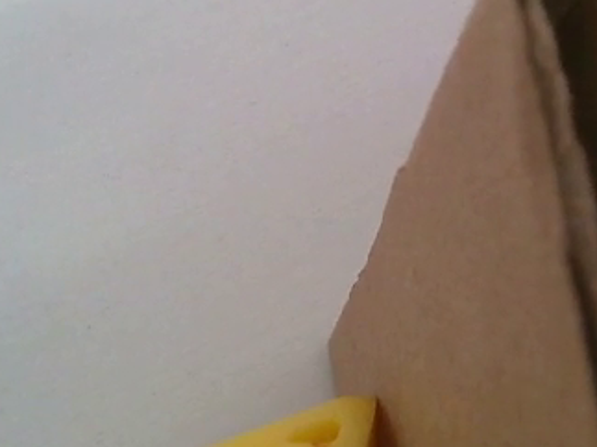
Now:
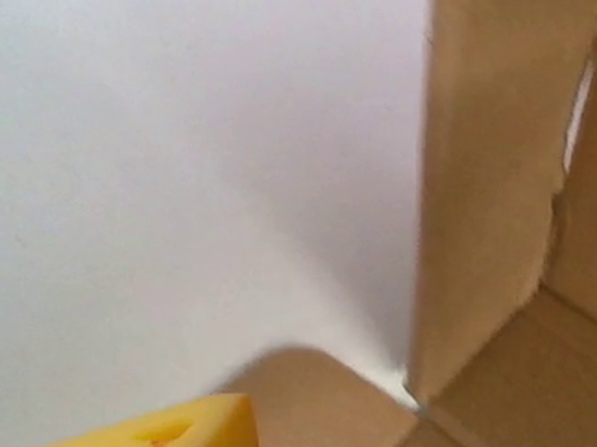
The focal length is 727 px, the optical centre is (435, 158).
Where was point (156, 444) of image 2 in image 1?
on the gripper
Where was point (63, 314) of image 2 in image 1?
out of view
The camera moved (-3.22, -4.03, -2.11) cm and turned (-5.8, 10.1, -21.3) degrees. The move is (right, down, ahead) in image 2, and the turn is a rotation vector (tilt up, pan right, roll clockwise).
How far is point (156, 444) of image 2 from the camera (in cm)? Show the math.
Same point in image 1: it moves with the camera, so can't triangulate
Depth ~ 7.7 cm
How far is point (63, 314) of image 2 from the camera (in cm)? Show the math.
Same point in image 1: out of view, so can't triangulate
Depth ~ 11.7 cm
